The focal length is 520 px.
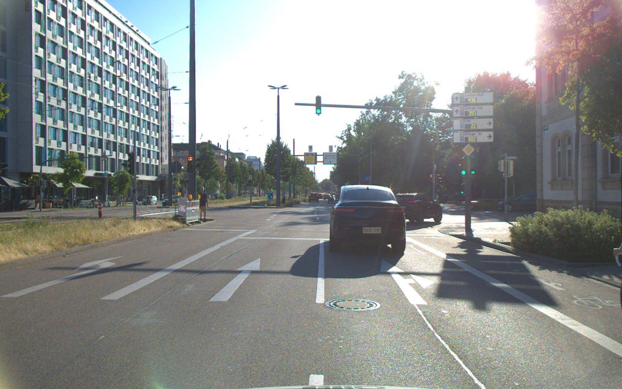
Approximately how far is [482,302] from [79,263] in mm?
8094

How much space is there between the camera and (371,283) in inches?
360

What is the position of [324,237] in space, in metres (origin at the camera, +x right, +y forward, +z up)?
(0.28, 18.15, -1.54)

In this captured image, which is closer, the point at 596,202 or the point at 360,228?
the point at 360,228

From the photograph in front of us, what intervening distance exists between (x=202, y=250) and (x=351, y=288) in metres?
6.43

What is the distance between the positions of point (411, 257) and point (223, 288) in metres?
5.61

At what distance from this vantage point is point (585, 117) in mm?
13429

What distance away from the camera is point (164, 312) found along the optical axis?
22.4 feet

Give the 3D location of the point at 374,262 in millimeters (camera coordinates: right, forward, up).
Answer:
(1295, 11697, -1514)

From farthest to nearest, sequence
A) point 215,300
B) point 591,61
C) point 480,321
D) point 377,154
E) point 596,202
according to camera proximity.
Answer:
point 377,154 > point 596,202 > point 591,61 > point 215,300 > point 480,321

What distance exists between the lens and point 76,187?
7114 centimetres

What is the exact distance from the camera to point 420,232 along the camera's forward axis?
21.7 metres

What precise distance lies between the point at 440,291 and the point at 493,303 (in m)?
1.01

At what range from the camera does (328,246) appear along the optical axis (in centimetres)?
1519

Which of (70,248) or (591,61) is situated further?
(70,248)

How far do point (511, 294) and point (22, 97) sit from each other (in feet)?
238

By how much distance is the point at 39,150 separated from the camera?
227 ft

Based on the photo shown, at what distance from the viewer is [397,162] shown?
219 ft

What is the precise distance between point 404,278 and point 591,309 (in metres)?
3.14

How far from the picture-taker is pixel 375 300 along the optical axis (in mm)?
7576

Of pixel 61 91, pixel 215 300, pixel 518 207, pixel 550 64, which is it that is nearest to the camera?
pixel 215 300

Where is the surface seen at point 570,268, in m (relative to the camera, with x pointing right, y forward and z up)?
(5.35, 11.01, -1.54)

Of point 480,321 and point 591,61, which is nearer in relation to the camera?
point 480,321
